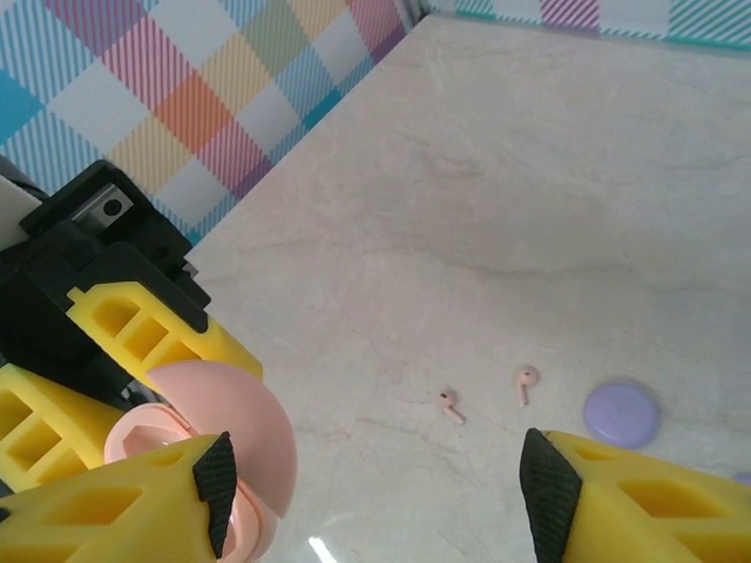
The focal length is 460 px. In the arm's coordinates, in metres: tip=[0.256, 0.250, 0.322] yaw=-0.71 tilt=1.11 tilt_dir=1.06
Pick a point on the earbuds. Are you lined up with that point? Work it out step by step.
Earbuds: pixel (450, 405)
Going straight down, the gripper lands at: (542, 561)
Offset right in the image ≈ -0.055 m
Offset up in the image ≈ 0.123 m
Image right, in the arm's axes = (cos(yaw), sin(yaw)) = (cos(-0.71), sin(-0.71)) = (0.758, -0.652)
Image up, in the arm's axes = (-sin(yaw), cos(yaw)) = (0.652, 0.758)
Move = offset right * image right + offset up * image up = -0.055 * (0.758, -0.652) + 0.123 * (0.652, 0.758) = (0.039, 0.129) m
Target = tip + move = (0.256, 0.250) + (0.039, 0.129) = (0.295, 0.379) m
Distance to move = sqrt(0.039^2 + 0.129^2) = 0.135 m
Lined up (within 0.02 m)? 0.135 >= 0.02, so no
